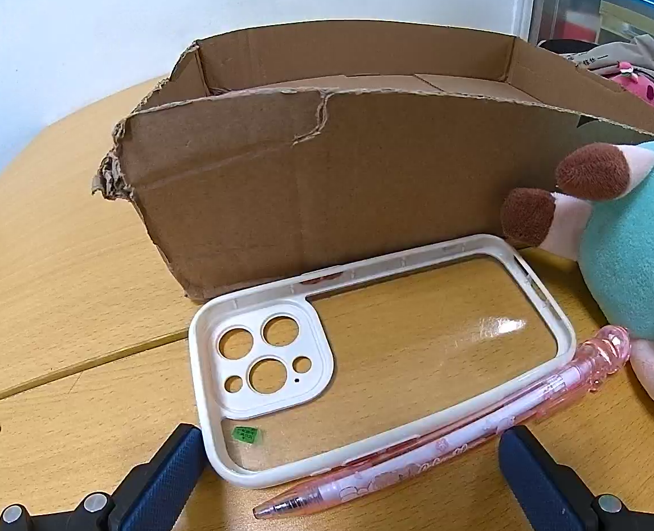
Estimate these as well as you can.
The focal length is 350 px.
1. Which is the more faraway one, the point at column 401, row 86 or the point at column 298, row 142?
It's the point at column 401, row 86.
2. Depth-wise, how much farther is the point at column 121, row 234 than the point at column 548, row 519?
The gap is 14.3 centimetres.
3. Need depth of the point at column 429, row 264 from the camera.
About 15.7 centimetres from the camera.
